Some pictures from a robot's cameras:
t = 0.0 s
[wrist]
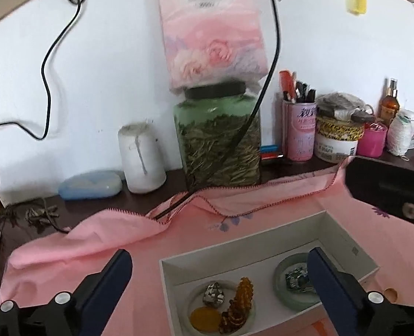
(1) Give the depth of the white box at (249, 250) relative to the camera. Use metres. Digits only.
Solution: 0.216
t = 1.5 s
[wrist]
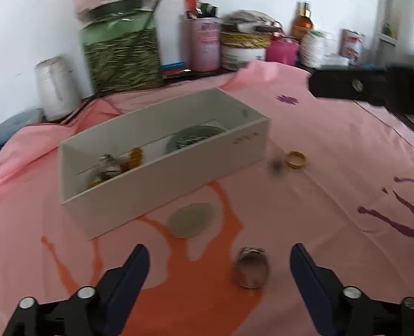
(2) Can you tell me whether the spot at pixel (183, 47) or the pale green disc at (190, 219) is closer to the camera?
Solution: pale green disc at (190, 219)
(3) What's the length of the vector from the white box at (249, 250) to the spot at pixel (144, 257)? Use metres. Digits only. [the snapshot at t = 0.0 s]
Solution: 0.129
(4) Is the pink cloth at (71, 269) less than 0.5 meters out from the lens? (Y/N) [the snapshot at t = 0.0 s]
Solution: Y
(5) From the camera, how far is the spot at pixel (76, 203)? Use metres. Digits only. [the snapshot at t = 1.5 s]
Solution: 0.139
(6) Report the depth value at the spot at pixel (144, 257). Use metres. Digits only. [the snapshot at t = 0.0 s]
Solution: 0.255
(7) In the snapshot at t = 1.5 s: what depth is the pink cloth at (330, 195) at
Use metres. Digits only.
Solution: 0.181
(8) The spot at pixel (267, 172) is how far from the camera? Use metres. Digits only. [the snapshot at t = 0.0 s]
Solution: 0.404
